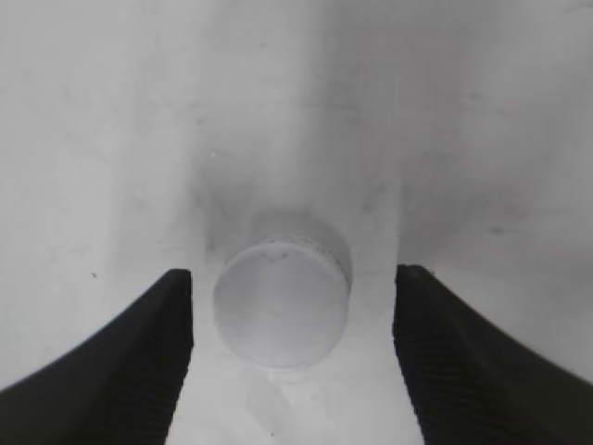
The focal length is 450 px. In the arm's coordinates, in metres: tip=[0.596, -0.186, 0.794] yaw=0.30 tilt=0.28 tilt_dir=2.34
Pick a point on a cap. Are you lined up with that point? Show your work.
Cap: at (282, 300)
Going straight down, the gripper lands at: (299, 282)
Gap right in the picture ≈ -0.005 m
Gap up in the picture ≈ -0.006 m
Picture right, in the arm's axes = (cos(yaw), sin(yaw)) = (cos(0.30), sin(0.30)) = (0.955, 0.296)
Picture up, in the arm's axes = (-sin(yaw), cos(yaw)) = (-0.296, 0.955)
Move = gap right × picture right + gap up × picture up = -0.005 × (0.955, 0.296) + (-0.006) × (-0.296, 0.955) = (-0.003, -0.007) m
Target = tip + move = (0.596, -0.186) + (-0.003, -0.007) = (0.593, -0.193) m
Length of the move = √((-0.003)² + (-0.007)²) = 0.008 m
Lined up (within 0.02 m)? 0.008 < 0.02, so yes
